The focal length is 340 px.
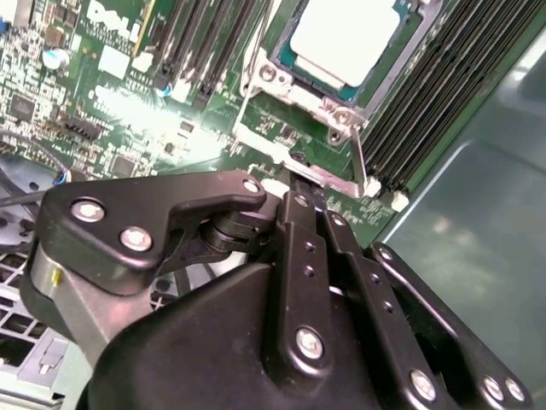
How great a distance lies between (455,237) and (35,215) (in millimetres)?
230

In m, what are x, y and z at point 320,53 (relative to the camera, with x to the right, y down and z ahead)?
(0.024, -0.074, 0.166)

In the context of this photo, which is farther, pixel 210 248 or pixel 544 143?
pixel 544 143

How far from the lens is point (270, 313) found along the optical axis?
0.071 m

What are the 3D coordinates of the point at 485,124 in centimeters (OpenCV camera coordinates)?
(11.7, -4.3, 18.3)

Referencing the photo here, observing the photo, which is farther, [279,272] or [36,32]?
[36,32]

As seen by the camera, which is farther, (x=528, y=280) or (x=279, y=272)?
(x=528, y=280)

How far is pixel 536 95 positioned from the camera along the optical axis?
16.4 centimetres

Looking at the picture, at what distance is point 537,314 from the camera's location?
0.121 meters

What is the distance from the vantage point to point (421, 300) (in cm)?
10.3

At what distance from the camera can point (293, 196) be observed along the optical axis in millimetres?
124

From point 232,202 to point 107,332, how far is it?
5.3 centimetres

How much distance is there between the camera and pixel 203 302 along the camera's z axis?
6.9 cm

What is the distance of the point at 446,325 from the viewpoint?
9.6 centimetres

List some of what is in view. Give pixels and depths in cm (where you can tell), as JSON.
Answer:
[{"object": "thin silvery lever rod", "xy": [359, 158]}, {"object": "thin silvery metal cpu cover", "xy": [271, 76], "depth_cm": 17.3}]

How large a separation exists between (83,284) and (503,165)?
0.181 meters

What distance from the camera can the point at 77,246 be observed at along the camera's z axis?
2.56 inches

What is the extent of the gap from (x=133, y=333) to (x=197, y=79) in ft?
0.470
